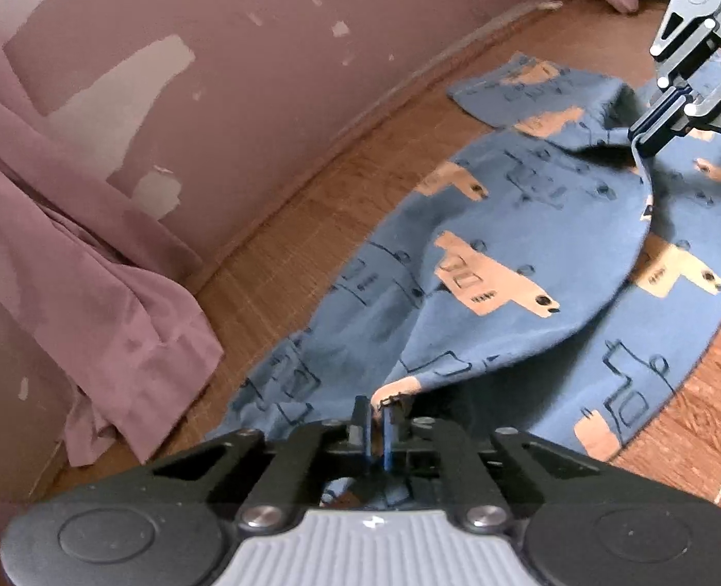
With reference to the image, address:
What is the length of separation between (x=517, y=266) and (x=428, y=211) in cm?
9.0

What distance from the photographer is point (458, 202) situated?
0.286 m

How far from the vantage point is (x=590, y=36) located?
0.380 m

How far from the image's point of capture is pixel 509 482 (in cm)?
7.2

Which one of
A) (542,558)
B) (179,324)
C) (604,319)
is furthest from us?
(179,324)

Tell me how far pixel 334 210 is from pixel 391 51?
368 millimetres

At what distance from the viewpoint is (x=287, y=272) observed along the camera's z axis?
1.146ft

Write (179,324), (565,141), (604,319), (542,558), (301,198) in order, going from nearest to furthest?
(542,558) < (604,319) < (565,141) < (179,324) < (301,198)

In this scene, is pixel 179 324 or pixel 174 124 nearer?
pixel 179 324

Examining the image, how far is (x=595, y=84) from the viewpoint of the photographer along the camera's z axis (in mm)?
297

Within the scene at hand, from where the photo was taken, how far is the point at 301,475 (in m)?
0.071

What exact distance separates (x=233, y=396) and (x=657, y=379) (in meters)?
0.281

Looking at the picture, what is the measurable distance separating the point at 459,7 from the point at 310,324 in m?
0.669

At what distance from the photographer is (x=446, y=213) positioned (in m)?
0.285

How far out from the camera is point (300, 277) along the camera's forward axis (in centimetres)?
33.3

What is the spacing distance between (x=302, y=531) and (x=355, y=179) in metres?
0.379

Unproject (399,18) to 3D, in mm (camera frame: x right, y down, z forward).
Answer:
(60, -466, 519)

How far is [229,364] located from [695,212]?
0.381 meters

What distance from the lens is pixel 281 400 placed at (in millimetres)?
247

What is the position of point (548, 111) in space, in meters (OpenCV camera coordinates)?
(0.181, -0.181, 0.310)

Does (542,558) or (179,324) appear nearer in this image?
(542,558)

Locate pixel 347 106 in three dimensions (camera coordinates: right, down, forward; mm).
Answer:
(-23, -293, 547)

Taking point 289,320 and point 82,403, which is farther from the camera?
point 82,403
